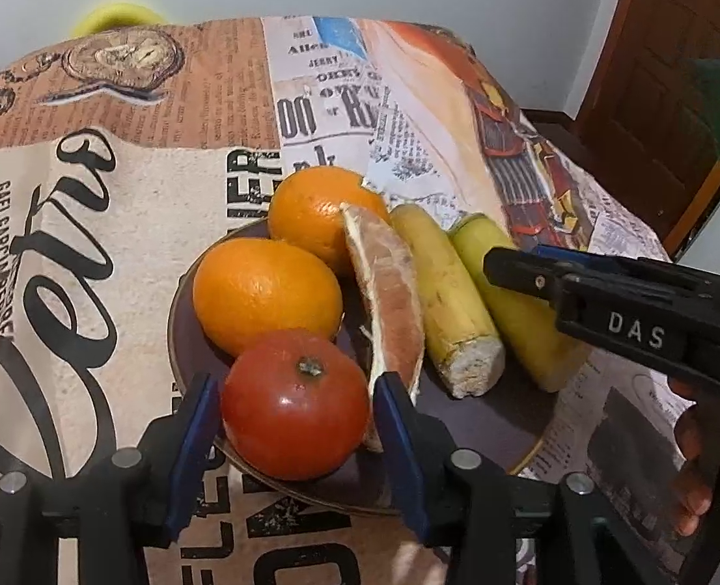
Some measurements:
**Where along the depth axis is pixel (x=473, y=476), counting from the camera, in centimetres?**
Its depth is about 7.4 cm.

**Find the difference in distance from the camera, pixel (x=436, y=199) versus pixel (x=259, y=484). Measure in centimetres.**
That's about 14.3 cm.

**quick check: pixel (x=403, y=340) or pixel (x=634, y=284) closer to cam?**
Pixel (x=634, y=284).

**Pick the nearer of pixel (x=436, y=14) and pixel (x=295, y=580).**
Pixel (x=295, y=580), it seems.

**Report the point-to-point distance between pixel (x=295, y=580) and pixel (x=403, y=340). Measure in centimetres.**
approx 10.6 cm

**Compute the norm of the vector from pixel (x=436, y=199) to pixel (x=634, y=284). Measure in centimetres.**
I get 18.7 cm.

